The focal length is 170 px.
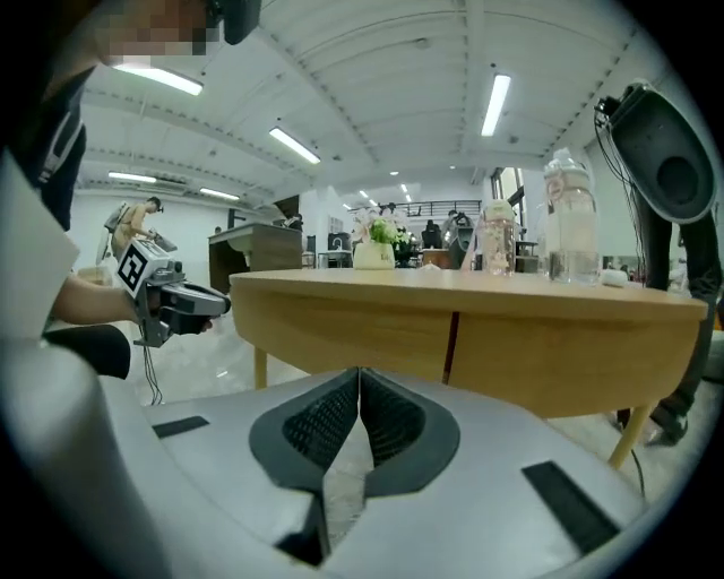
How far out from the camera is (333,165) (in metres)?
3.592

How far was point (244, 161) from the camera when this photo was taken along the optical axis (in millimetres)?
2903

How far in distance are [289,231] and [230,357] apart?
3.138 ft

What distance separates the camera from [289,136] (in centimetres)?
210.0

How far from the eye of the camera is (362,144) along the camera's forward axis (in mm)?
2711

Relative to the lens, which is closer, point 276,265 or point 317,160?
point 276,265

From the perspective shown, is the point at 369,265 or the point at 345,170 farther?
the point at 345,170

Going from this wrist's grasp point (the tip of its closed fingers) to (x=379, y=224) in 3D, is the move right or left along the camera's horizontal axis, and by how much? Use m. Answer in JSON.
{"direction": "right", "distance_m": 0.052}

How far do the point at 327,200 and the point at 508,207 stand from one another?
4.689m

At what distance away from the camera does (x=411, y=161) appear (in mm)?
3214

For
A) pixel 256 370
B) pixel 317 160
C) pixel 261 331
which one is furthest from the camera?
pixel 317 160

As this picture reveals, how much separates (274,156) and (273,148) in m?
0.305

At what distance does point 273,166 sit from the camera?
10.246ft

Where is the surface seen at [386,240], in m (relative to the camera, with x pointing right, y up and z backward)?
(0.065, 0.124, -0.454)

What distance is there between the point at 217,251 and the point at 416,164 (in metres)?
3.943

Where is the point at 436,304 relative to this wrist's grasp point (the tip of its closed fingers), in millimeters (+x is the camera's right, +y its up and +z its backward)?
(62, 39, -16)

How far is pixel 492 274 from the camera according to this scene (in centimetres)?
34.0

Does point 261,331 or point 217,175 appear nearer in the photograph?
point 261,331

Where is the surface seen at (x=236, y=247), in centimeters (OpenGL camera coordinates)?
(-102.2, 31.6, -119.4)

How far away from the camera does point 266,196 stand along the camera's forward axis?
4.749m

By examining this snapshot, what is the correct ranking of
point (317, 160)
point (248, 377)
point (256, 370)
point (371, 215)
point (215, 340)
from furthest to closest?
1. point (317, 160)
2. point (215, 340)
3. point (248, 377)
4. point (371, 215)
5. point (256, 370)

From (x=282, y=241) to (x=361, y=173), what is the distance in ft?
11.531

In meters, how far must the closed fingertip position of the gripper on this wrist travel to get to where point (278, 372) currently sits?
0.760

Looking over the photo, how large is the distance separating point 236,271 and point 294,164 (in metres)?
3.368

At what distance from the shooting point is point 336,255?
4027 mm

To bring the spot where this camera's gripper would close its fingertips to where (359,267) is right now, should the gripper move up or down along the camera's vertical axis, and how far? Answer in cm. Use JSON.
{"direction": "up", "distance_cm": 10.6}

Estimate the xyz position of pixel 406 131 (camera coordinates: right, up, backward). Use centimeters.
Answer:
(78.8, 275.7, -238.9)
